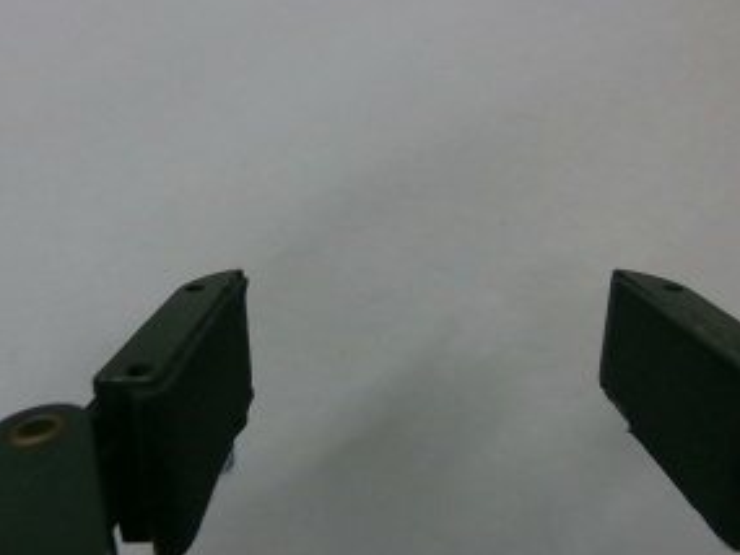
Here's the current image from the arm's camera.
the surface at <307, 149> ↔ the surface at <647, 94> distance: 10.4 centimeters
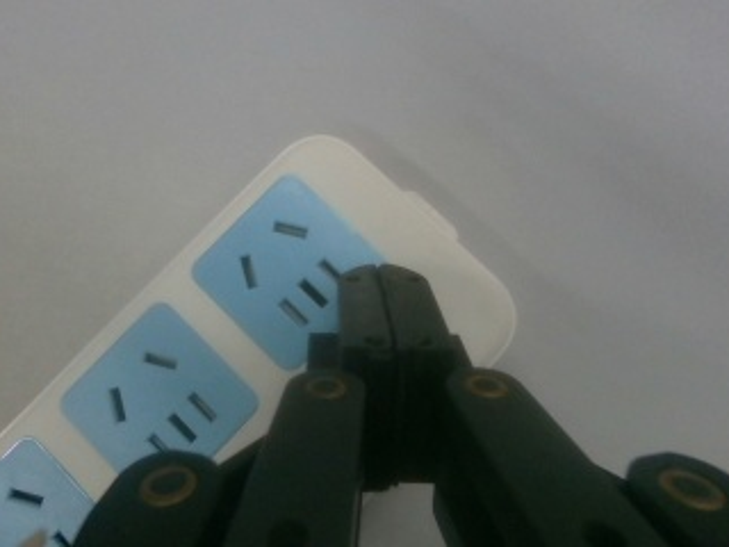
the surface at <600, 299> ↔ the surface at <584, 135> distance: 5.0 centimeters
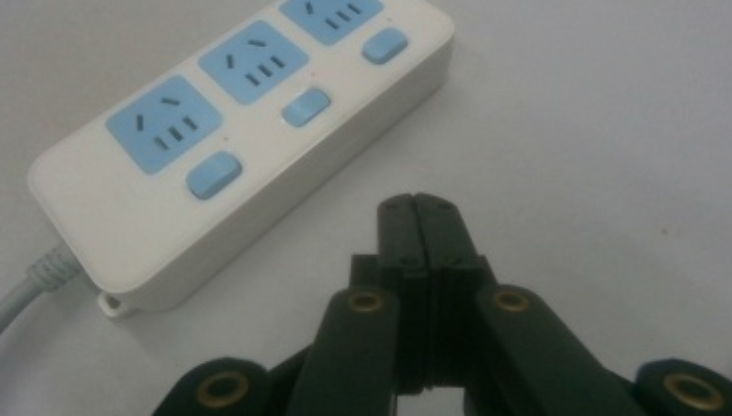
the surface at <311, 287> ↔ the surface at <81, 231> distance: 8.0 centimeters
